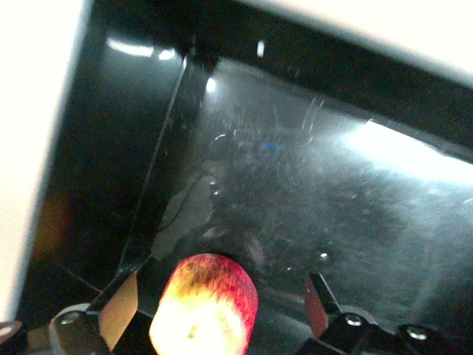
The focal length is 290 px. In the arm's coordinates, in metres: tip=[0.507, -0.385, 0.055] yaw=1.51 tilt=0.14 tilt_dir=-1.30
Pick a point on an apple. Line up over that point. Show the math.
Apple: pixel (205, 313)
Spot straight below the gripper: (225, 276)
Error right in the image ≈ -0.008 m
Error up in the image ≈ -0.014 m
Image right, in the arm's axes = (cos(yaw), sin(yaw)) = (cos(1.51), sin(1.51)) = (0.061, 0.998)
Image up, in the arm's axes = (-sin(yaw), cos(yaw)) = (-0.998, 0.061)
Move = error right * image right + error up * image up = -0.008 * (0.061, 0.998) + (-0.014) * (-0.998, 0.061) = (0.013, -0.009) m
New position = tip + move = (0.507, -0.385) + (0.013, -0.009) = (0.520, -0.394) m
Length of the move = sqrt(0.013^2 + (-0.009)^2) = 0.016 m
Lined up before the move (within 0.02 m)? 0.016 < 0.02, so yes
